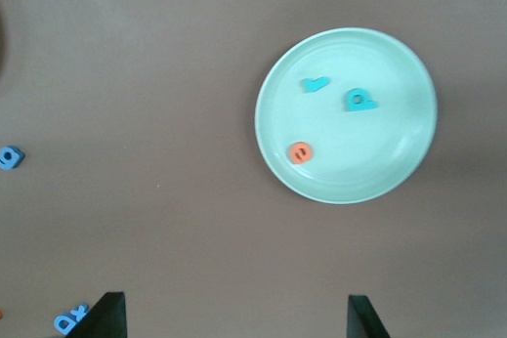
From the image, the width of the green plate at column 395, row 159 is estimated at 19.8 centimetres.
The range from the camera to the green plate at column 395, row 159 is 44.2 centimetres.
